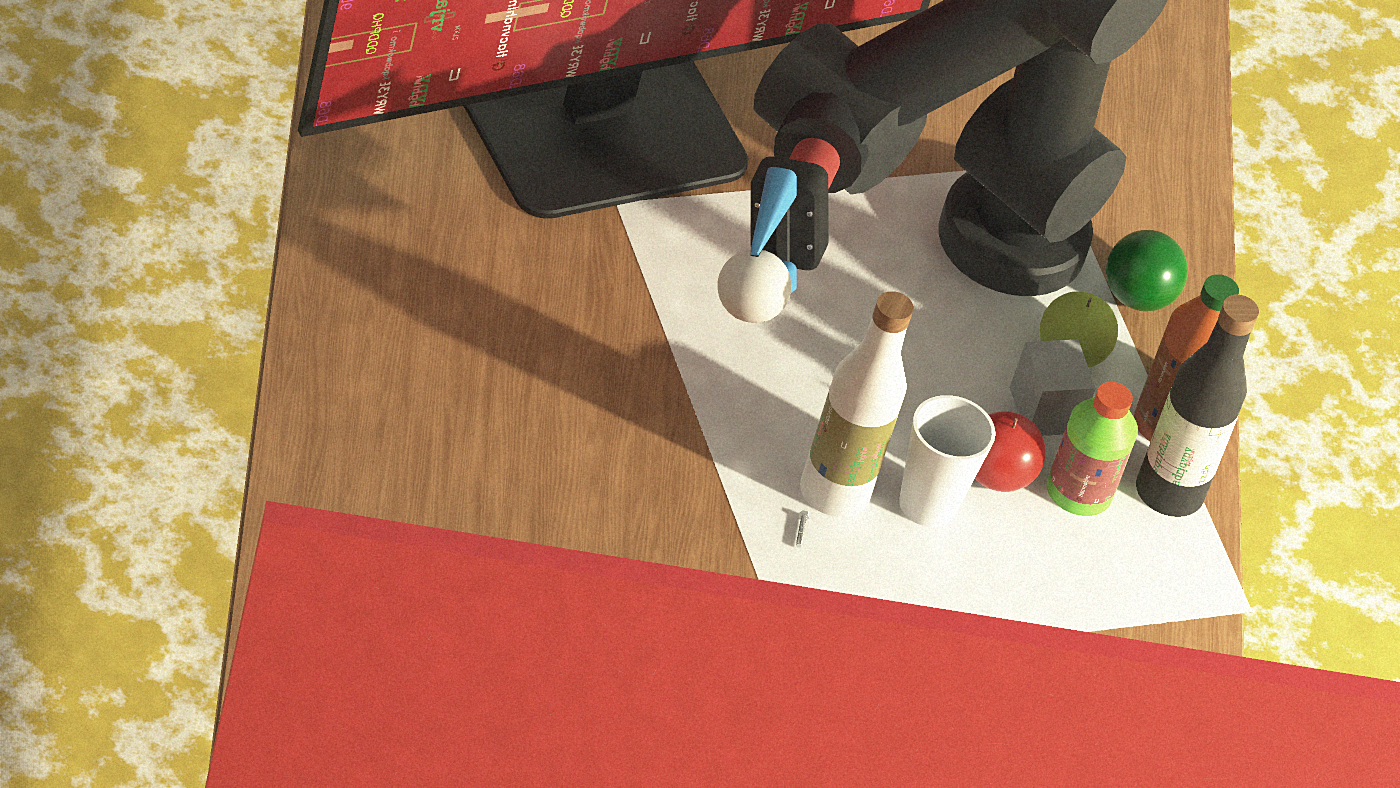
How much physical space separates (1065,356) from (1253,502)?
36.68 inches

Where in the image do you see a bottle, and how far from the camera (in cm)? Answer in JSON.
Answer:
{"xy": [1199, 416], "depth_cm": 486.1}

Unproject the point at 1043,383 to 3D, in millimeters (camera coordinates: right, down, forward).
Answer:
(288, -9, 4945)

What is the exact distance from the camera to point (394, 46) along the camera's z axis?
4905 mm

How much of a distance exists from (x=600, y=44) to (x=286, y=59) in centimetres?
104.1

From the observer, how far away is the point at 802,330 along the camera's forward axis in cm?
501.3

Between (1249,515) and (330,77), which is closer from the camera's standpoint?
(330,77)

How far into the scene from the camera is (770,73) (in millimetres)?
4940

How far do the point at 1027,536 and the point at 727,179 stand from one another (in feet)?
1.44

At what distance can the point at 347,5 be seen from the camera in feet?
15.88

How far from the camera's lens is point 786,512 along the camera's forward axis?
4874 mm

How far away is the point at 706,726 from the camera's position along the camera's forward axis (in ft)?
14.04

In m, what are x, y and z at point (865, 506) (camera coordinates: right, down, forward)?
(0.137, 0.093, 4.892)

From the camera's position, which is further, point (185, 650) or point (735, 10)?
point (185, 650)

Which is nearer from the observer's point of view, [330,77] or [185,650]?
[330,77]

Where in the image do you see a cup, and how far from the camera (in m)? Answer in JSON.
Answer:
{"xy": [943, 458], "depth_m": 4.815}

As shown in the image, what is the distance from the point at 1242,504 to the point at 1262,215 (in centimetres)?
40.6

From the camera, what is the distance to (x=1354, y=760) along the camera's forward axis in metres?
4.28

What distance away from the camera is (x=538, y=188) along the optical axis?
16.568 feet
